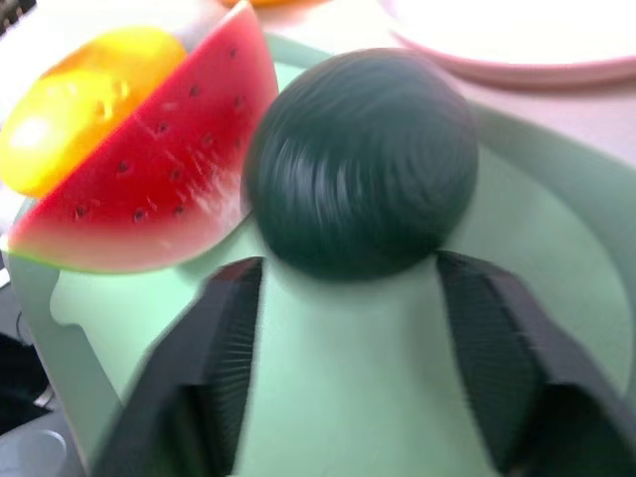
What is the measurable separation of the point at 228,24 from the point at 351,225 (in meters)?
0.12

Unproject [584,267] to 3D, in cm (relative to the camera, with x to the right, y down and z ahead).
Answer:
(7.8, 0.8, 11.2)

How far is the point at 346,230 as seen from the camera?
0.09 meters

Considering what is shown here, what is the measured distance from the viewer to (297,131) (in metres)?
0.09

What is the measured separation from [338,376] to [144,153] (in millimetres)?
107

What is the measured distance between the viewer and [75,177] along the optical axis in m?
0.13

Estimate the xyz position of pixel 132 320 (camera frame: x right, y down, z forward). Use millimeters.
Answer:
(-80, 36, 172)

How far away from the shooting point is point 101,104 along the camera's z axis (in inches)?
7.26

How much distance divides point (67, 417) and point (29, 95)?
149 mm

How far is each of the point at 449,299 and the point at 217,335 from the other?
0.05 metres

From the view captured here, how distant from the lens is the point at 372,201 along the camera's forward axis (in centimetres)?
8.6

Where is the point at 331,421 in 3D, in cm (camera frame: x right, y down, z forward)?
(0.5, 5.1, 10.8)

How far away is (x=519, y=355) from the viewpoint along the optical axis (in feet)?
0.21

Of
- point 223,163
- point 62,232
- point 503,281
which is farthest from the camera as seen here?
point 223,163

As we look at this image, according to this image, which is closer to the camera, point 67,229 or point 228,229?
point 67,229

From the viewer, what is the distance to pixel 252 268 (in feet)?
0.28

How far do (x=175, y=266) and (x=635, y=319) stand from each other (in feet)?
0.55

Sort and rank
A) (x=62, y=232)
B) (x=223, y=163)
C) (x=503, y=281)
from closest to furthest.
(x=503, y=281), (x=62, y=232), (x=223, y=163)

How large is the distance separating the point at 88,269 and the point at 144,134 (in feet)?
0.18

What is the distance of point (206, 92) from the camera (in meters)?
0.16

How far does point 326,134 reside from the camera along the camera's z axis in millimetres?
89

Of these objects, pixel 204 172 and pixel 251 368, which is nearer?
pixel 251 368

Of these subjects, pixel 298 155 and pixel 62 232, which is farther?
pixel 62 232
